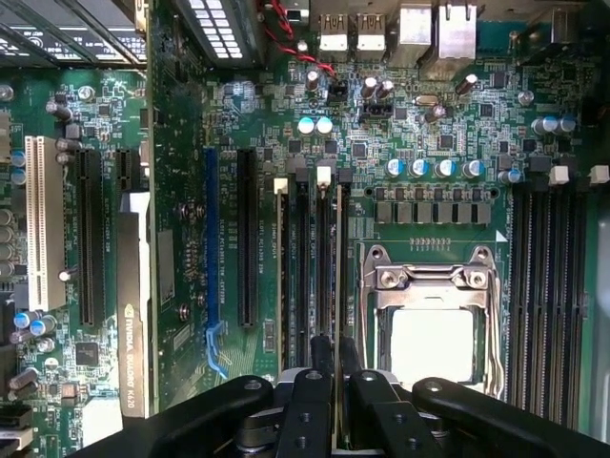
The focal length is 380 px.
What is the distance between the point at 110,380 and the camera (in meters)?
0.200

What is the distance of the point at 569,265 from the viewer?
0.198 metres

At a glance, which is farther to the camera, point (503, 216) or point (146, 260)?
point (503, 216)

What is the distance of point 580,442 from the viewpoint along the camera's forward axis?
2.97 inches

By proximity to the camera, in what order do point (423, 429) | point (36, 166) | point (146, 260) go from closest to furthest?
point (423, 429) < point (146, 260) < point (36, 166)

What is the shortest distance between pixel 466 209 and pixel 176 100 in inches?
5.72

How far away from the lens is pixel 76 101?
193 mm

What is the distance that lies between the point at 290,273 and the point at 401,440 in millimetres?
124

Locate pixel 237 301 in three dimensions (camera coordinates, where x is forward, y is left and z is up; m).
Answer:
(0.198, 0.035, -0.036)

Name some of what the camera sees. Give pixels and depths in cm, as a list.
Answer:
- silver processor socket [434, 333]: 19.3 cm
- graphics card [132, 304]: 12.8 cm

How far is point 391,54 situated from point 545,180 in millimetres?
95

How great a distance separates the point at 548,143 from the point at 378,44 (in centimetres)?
10.5

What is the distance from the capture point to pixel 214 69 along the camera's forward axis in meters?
0.193

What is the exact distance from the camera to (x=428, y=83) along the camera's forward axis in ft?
0.638

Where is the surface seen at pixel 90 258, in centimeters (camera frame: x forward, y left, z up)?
(19.0, 10.9, -1.3)

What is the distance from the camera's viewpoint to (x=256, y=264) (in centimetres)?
19.7

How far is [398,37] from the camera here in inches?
6.59

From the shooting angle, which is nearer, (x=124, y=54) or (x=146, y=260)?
(x=146, y=260)
